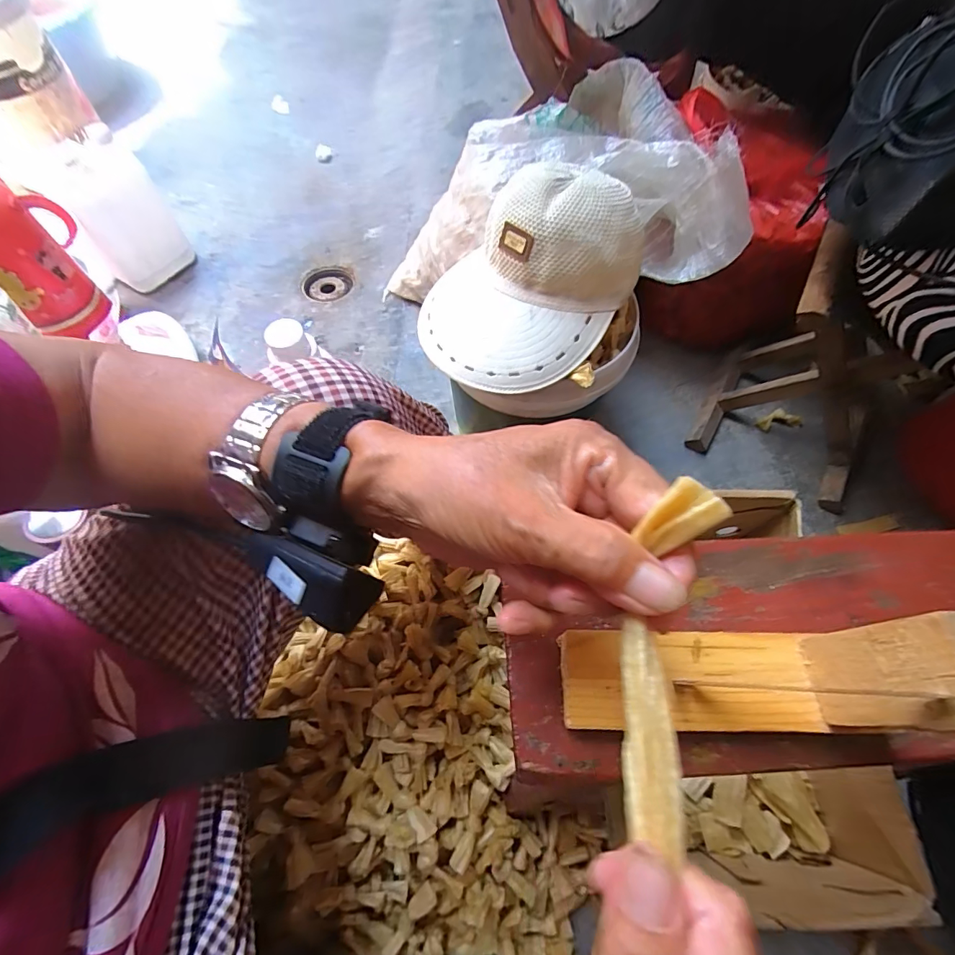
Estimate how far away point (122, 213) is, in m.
0.866
